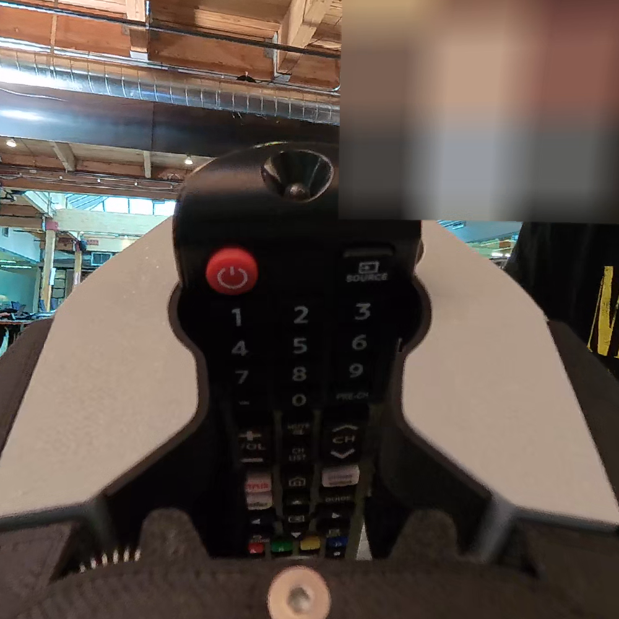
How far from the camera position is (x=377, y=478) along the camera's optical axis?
0.133 meters

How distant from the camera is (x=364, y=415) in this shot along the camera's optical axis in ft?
0.400

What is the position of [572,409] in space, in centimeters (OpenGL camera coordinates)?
(3.8, -1.4, -7.6)

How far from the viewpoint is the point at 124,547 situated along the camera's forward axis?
0.229 ft

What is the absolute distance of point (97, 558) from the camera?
0.220 feet

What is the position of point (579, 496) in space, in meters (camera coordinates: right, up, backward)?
(0.033, -0.022, -0.065)

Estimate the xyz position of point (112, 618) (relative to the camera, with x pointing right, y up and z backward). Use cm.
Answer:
(-1.9, -2.9, -5.1)

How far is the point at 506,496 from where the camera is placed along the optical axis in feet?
0.215

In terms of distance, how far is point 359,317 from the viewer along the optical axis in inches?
4.17

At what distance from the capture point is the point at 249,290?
9.9 cm

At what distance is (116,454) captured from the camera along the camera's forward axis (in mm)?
69

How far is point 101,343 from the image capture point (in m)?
0.085
